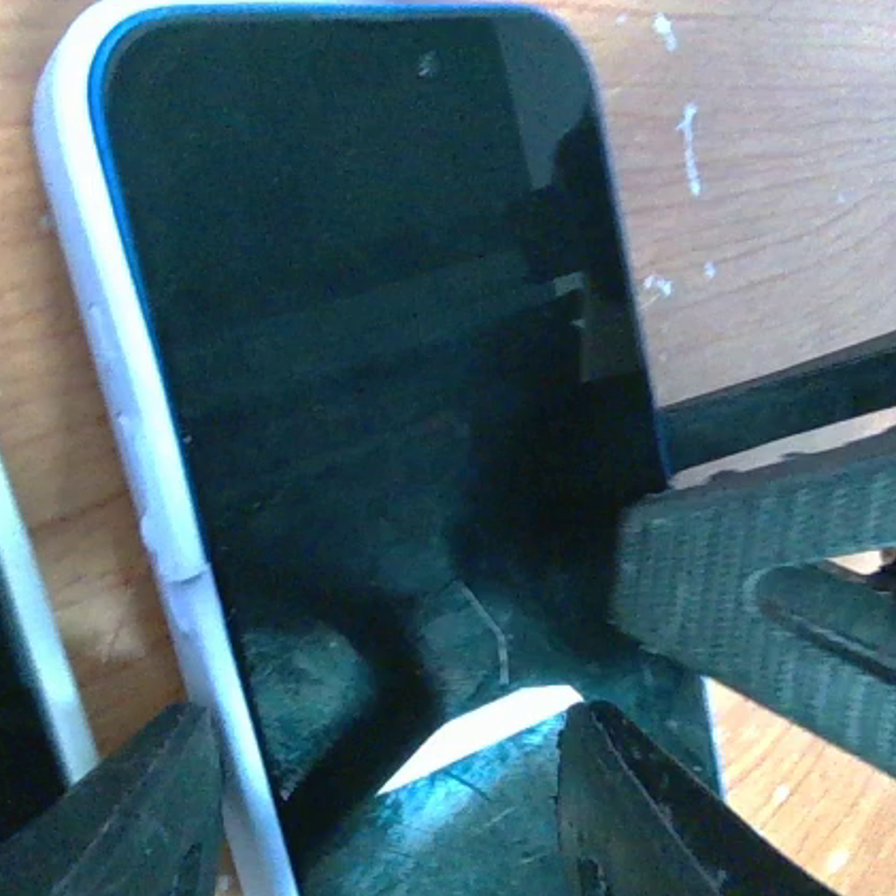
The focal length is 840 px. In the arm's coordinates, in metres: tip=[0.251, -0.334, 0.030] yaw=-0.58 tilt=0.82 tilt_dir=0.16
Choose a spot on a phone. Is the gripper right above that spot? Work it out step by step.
Phone: at (335, 213)
Where the gripper would land: (352, 741)
Error right in the picture ~ -0.006 m
Error up in the picture ~ 0.063 m
Picture right, in the arm's axes = (cos(yaw), sin(yaw)) = (cos(-0.58), sin(-0.58)) = (0.836, -0.548)
Picture up, in the arm's axes = (-sin(yaw), cos(yaw)) = (0.548, 0.836)
Move = error right * picture right + error up * picture up = -0.006 * (0.836, -0.548) + 0.063 * (0.548, 0.836) = (0.030, 0.056) m
Target = tip + move = (0.251, -0.334) + (0.030, 0.056) = (0.281, -0.278) m
Distance to move = sqrt(0.030**2 + 0.056**2) = 0.064 m
Lined up (within 0.02 m)? 0.064 >= 0.02, so no
